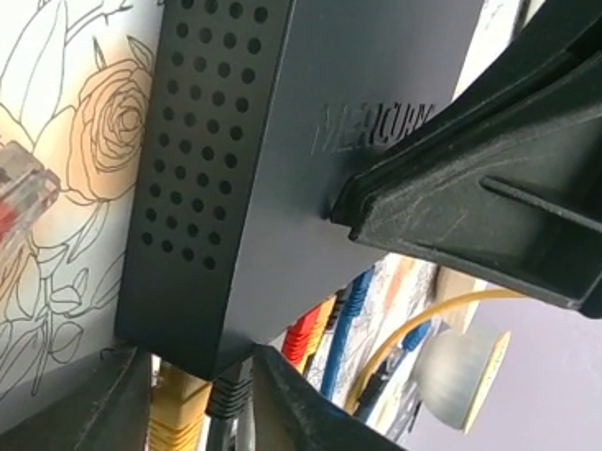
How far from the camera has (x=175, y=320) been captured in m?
0.129

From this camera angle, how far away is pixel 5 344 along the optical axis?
10.4 cm

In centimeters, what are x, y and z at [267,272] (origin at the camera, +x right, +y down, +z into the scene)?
(-0.7, 1.0, 13.9)

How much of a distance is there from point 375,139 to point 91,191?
3.49 inches

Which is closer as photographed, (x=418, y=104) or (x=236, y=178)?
(x=236, y=178)

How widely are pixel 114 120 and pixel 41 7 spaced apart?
26 mm

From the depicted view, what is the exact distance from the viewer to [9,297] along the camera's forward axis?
102 millimetres

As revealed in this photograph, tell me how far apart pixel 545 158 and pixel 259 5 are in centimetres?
10.0

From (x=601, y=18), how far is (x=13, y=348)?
16.9cm

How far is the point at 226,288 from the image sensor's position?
124 mm

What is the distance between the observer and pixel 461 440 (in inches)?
34.29

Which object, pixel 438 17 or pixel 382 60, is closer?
pixel 382 60

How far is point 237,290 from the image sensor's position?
0.127m

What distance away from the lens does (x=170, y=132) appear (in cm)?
12.2

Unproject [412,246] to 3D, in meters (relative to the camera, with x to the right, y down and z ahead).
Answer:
(0.028, 0.005, 0.170)

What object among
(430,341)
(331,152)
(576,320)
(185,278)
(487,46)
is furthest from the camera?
(576,320)

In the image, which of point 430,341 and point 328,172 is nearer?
point 328,172

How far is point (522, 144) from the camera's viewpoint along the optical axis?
171 mm

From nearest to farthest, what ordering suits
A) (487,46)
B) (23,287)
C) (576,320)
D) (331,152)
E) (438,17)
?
1. (23,287)
2. (331,152)
3. (438,17)
4. (487,46)
5. (576,320)

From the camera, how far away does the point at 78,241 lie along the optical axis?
0.376 ft

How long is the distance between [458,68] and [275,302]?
13.7 cm

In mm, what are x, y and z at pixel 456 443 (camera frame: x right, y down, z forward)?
(205, 290, 874)

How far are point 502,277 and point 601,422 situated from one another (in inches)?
28.12
